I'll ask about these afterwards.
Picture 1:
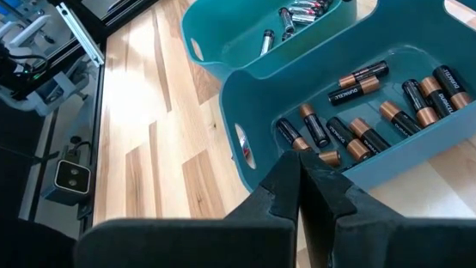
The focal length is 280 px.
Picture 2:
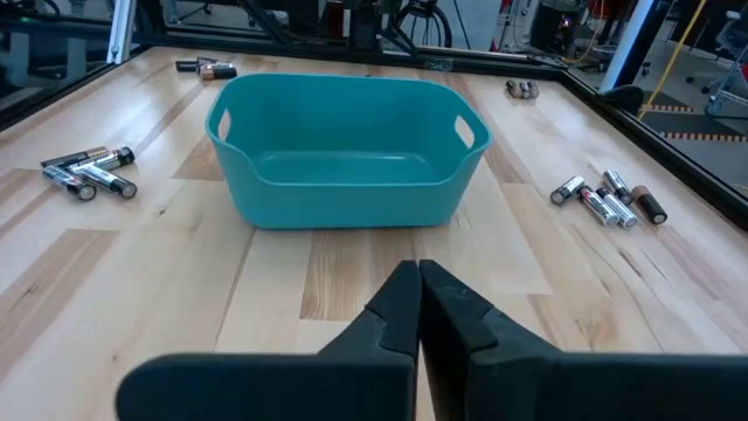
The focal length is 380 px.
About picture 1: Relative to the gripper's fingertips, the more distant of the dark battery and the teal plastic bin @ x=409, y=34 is the teal plastic bin.
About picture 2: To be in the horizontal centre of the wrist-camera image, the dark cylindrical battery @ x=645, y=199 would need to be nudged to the left.
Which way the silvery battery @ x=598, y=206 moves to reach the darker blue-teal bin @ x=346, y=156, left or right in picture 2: left.
